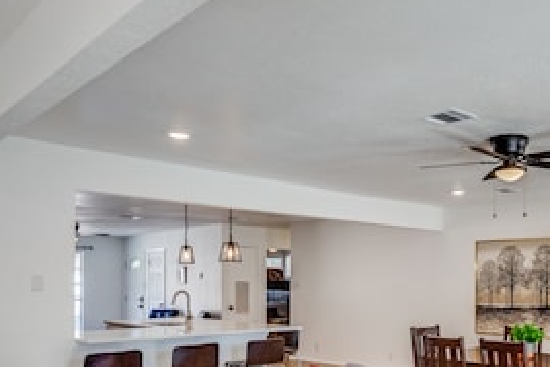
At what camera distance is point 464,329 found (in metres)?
7.34

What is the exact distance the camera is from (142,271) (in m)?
12.3

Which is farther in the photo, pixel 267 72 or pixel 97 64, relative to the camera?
pixel 267 72

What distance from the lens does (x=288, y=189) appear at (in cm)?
634

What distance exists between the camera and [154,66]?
10.6ft

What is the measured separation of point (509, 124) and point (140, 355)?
3357 mm

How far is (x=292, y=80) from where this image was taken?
10.7 feet

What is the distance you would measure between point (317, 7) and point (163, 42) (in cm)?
81

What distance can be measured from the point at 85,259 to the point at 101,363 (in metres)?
8.20

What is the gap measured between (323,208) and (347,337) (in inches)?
132

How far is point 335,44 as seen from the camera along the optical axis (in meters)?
2.73

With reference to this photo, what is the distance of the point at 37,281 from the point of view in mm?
4873

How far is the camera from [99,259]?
12.8 metres

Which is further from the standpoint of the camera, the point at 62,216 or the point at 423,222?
the point at 423,222

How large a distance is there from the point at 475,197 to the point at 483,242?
0.73 metres

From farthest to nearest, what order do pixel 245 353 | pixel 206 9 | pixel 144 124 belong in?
pixel 245 353, pixel 144 124, pixel 206 9

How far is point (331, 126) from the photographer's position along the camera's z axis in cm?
406

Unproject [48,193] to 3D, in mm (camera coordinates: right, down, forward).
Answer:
(-1627, 128, 5038)

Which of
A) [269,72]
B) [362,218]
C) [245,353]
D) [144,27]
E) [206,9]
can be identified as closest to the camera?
[144,27]

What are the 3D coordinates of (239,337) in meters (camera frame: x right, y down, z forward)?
(-0.33, 1.51, 5.81)

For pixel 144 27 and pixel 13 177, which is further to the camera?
pixel 13 177

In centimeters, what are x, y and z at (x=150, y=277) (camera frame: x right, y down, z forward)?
(-224, 186, 1191)

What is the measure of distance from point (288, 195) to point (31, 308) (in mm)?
2565
